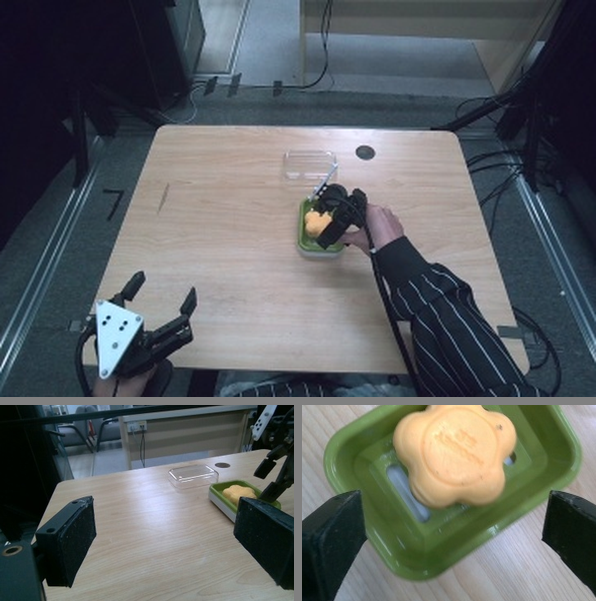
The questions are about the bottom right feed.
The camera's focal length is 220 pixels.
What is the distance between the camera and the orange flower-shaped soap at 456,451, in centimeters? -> That's 10.5cm.
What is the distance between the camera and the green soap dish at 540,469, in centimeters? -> That's 13.8cm.
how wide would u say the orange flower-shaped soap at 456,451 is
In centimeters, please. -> That'd be about 6.1cm.
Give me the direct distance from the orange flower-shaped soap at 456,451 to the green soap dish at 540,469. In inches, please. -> It's about 2.6in.
